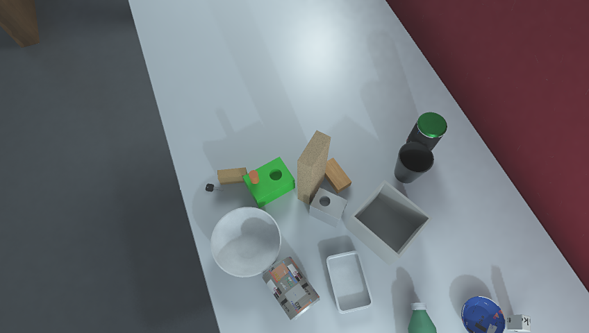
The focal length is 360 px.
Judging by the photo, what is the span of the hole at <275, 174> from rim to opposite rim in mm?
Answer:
29
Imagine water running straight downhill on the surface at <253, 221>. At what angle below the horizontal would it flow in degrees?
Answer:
40
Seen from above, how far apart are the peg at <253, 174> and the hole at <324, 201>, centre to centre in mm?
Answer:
168
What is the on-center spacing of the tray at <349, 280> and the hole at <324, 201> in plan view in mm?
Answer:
169
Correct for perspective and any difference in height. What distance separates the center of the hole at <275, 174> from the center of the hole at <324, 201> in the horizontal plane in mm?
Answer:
131
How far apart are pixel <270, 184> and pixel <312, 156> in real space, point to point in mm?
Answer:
184
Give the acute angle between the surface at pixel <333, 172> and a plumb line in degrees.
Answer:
90
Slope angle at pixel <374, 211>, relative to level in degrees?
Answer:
0
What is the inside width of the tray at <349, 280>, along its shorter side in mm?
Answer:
67
